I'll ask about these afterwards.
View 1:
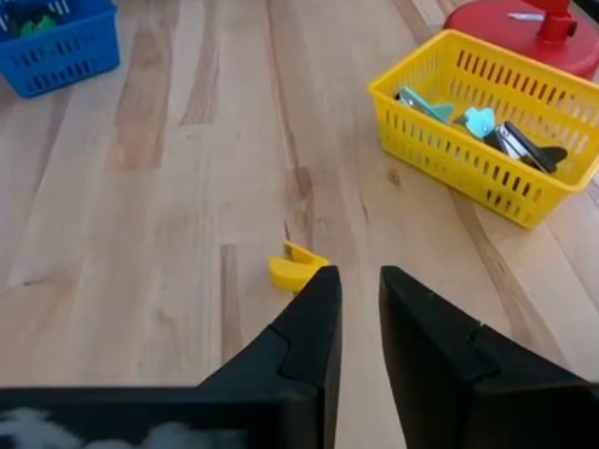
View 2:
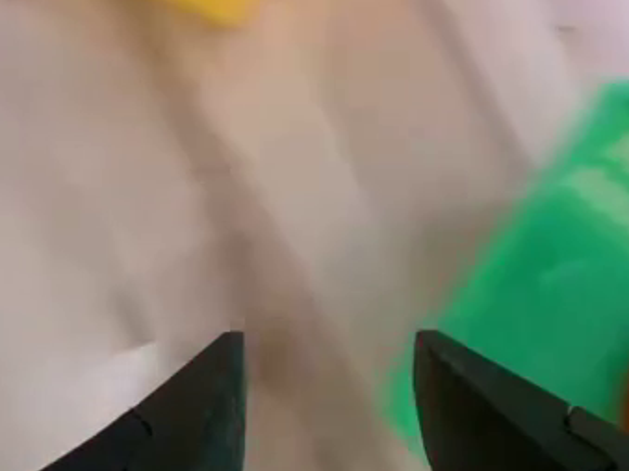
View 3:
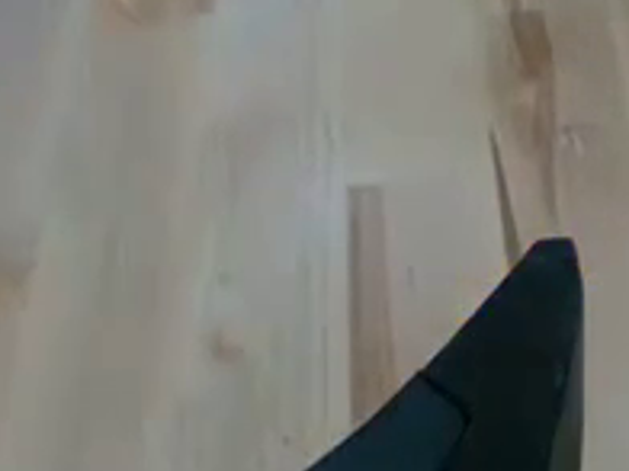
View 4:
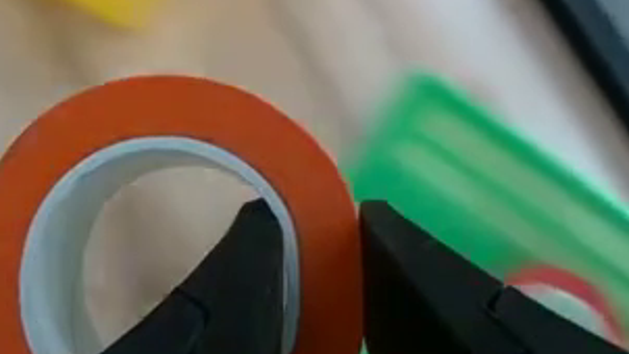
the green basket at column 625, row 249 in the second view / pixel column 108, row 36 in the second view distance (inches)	8
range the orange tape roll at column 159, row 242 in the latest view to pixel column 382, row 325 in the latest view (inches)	8
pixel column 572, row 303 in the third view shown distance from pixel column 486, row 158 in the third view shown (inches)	9
